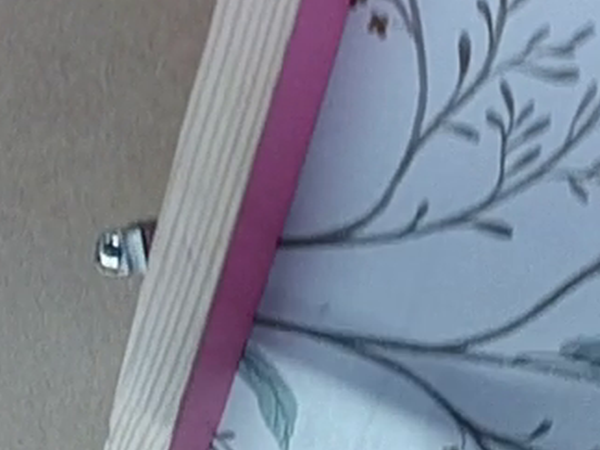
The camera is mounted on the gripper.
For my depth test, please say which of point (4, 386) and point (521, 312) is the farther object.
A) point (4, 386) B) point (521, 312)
A
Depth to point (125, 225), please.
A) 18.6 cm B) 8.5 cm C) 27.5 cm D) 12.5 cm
D
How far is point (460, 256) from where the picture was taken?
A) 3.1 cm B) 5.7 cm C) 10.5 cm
C
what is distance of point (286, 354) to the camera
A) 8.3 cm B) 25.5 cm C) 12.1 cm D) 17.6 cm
C
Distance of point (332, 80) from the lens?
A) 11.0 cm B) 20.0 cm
A
